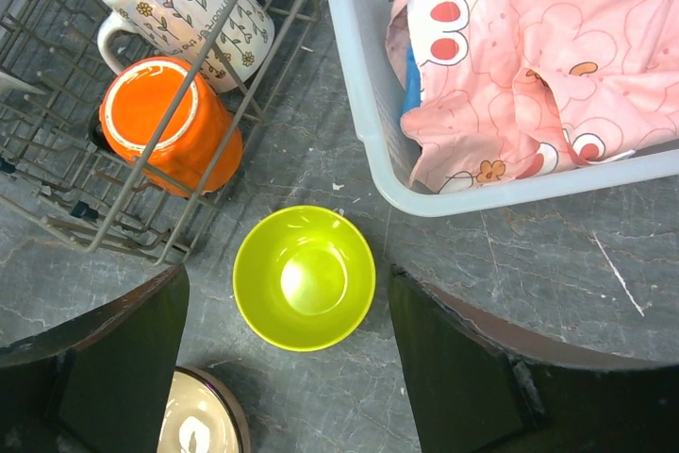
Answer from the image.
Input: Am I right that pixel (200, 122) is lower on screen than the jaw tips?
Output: Nope.
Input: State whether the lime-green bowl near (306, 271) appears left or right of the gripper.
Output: Right.
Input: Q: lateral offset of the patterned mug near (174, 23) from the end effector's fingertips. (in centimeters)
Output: 8.5 centimeters left.
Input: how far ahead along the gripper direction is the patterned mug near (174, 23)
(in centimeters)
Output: Roughly 22.8 centimeters.
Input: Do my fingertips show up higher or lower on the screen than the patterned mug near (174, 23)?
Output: Lower.
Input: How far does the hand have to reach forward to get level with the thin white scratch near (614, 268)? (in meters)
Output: Roughly 0.092 meters.
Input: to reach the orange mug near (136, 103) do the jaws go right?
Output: Nope.
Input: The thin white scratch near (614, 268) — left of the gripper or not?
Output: Nope.
